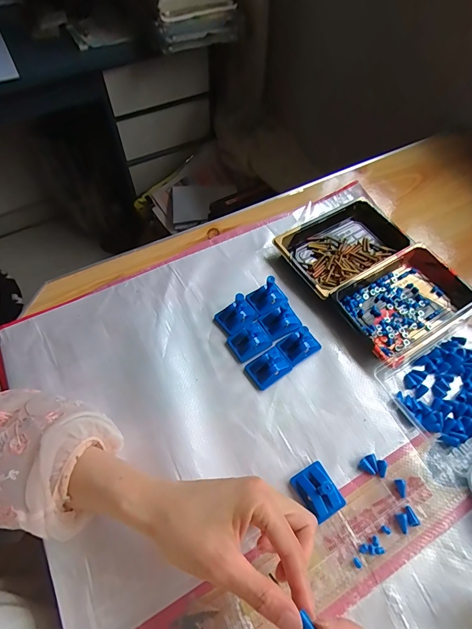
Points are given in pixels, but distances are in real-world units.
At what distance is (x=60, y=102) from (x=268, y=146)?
68.7 cm

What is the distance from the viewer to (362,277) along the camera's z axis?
43.7 cm

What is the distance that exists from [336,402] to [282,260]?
199mm

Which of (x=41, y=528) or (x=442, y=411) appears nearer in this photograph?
(x=41, y=528)

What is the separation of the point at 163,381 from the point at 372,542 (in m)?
0.25

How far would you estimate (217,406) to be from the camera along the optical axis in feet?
1.22

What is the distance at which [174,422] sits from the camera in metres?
0.36

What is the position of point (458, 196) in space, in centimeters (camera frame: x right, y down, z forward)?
(34.9, -18.6, 55.2)

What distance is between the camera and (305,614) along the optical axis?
0.731 ft

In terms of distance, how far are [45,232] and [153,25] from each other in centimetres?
97.5

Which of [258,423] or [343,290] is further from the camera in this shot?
[343,290]

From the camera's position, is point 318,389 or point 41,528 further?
point 318,389

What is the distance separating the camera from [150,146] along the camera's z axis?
1181 mm

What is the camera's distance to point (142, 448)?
0.35 m

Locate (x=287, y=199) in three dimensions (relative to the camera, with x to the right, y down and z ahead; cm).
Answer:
(7.9, -17.4, 53.2)

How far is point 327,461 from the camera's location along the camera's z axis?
346mm

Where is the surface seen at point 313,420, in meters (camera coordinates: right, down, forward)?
(0.081, 0.111, 0.366)

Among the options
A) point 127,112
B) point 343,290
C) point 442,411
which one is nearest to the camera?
point 442,411

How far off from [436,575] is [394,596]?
0.04 meters

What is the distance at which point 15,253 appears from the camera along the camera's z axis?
60.31 inches

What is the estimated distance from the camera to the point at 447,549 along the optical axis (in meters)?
0.31

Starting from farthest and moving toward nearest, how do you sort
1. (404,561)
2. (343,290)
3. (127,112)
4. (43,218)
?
1. (43,218)
2. (127,112)
3. (343,290)
4. (404,561)

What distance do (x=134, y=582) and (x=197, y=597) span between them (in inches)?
2.13
